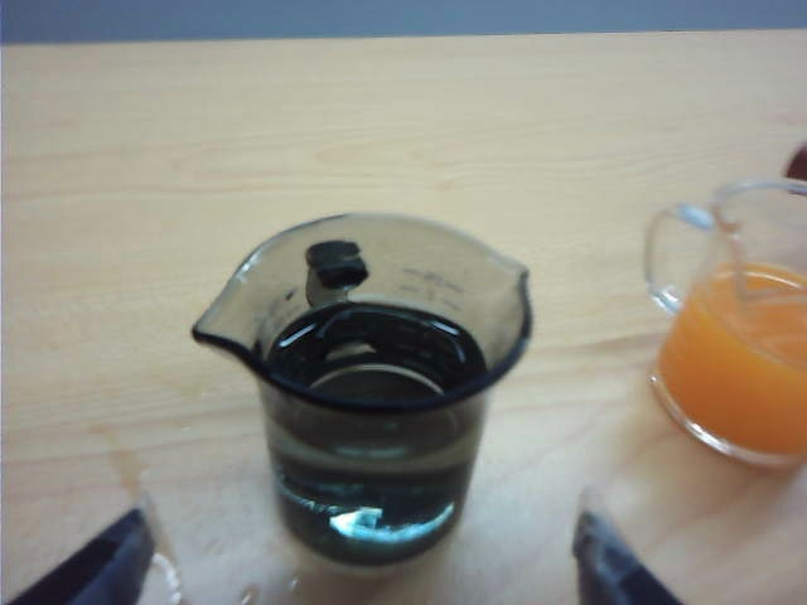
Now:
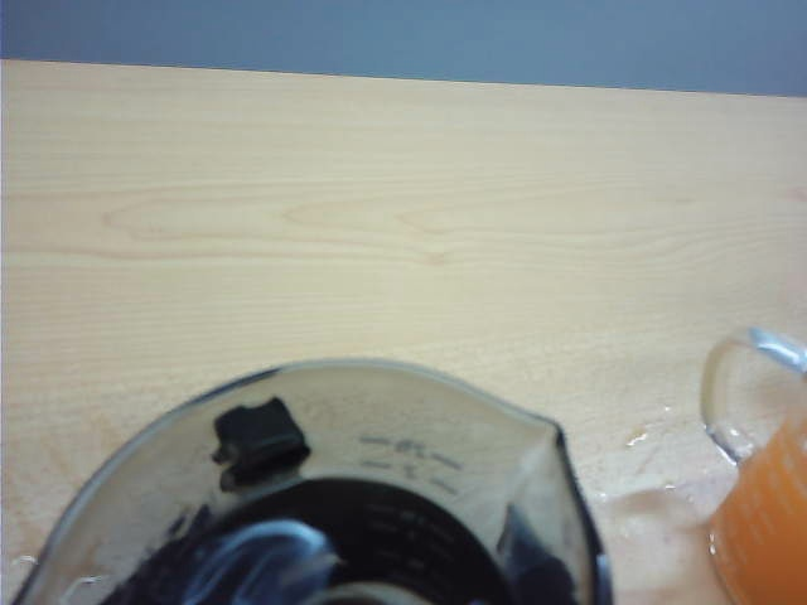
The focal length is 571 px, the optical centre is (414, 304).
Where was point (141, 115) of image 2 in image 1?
[191, 82]
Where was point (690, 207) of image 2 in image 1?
[677, 135]
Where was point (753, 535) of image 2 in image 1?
[673, 353]
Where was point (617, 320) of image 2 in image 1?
[596, 226]
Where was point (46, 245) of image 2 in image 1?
[132, 185]
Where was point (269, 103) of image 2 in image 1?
[297, 66]
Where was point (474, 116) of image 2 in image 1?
[482, 66]
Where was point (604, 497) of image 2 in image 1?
[570, 345]
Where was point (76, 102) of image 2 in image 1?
[135, 74]
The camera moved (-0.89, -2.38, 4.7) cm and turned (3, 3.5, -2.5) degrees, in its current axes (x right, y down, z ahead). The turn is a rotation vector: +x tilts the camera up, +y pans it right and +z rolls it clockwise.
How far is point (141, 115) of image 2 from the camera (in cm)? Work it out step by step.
In image 1: (191, 82)
Lens distortion: small
With the camera's turn undone = (191, 82) rotated by (-3, -3.5, 2.5) degrees = (164, 100)
Parallax in x = 164 − 141 = 23 px
Pixels from centre = 164 − 414 = -250 px
Depth = (focal length × move right − pixels from centre × move ahead) ÷ parallax = (571 × (-0.89) − (-250) × 4.7) ÷ 23 = (-508.19 − (-1175)) ÷ 23 = 666.81 ÷ 23 = 29.0 cm
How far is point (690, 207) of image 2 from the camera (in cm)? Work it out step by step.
In image 1: (677, 135)
Lens distortion: small
With the camera's turn undone = (677, 135) rotated by (-3, -3.5, 2.5) degrees = (639, 181)
Parallax in x = 639 − 690 = -51 px
Pixels from centre = 639 − 414 = 225 px
Depth = (focal length × move right − pixels from centre × move ahead) ÷ parallax = (571 × (-0.89) − 225 × 4.7) ÷ (-51) = (-508.19 − 1057.5) ÷ (-51) = -1565.69 ÷ (-51) = 30.7 cm
